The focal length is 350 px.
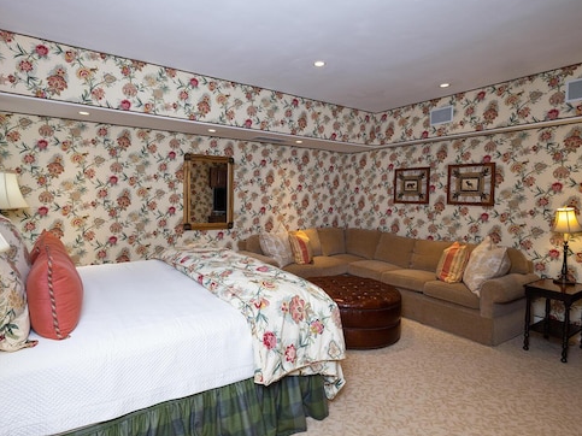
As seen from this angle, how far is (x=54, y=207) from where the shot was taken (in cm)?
321

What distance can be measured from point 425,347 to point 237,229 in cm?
247

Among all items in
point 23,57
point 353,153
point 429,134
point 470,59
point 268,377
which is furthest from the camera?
point 353,153

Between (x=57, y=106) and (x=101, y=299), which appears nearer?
(x=101, y=299)

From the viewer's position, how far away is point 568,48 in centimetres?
304

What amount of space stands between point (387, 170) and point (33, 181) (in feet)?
14.5

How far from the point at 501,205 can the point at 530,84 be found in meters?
1.24

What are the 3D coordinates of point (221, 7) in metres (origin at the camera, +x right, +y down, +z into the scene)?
(-0.45, -1.34, 2.22)

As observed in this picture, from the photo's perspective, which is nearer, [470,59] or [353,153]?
[470,59]

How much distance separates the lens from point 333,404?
7.82ft

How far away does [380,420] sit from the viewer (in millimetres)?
2238

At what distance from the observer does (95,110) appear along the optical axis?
2.93 metres

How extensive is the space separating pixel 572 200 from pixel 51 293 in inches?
171

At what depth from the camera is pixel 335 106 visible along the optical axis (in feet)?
15.4

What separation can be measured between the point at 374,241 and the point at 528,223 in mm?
1847

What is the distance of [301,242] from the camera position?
462 cm

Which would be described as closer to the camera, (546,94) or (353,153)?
(546,94)

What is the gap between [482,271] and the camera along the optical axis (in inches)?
143

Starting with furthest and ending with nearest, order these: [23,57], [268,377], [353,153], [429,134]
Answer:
[353,153], [429,134], [23,57], [268,377]

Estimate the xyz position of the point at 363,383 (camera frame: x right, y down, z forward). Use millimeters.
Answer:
(526, 1234, 2664)

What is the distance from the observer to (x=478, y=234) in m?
4.31

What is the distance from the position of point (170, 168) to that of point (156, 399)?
2.81 metres

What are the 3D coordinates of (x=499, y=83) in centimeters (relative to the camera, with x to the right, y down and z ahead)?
(216, -140, 389)
